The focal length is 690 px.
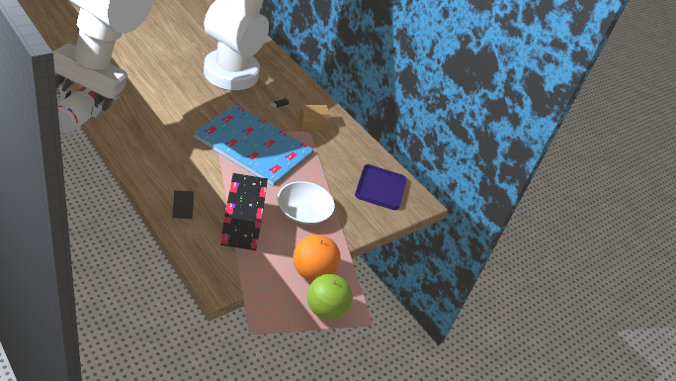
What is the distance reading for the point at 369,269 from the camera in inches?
84.55

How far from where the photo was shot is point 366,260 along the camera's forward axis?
2.161 metres

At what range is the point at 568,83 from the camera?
140.0cm

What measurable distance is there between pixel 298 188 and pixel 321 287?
287mm

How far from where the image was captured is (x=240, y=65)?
1567 millimetres

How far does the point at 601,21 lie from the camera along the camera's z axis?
130.6 centimetres

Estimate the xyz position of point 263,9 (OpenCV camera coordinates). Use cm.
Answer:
(-24.2, -58.5, 220.9)

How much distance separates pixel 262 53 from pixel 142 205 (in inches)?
23.97

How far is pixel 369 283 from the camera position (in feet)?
6.912

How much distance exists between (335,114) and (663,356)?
4.346 feet

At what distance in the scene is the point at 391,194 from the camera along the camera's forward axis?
1.425 m

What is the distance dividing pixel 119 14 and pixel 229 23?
41.3 cm

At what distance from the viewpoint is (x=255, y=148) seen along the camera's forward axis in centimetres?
142.4

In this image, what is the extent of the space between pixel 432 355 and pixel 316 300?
3.078ft

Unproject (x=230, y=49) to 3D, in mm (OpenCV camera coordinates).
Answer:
(-241, -315, 1531)

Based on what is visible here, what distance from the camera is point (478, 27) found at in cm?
153.7

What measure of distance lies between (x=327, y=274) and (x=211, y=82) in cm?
63.5

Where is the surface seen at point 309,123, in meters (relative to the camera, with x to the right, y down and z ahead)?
(-0.063, -0.149, 1.520)
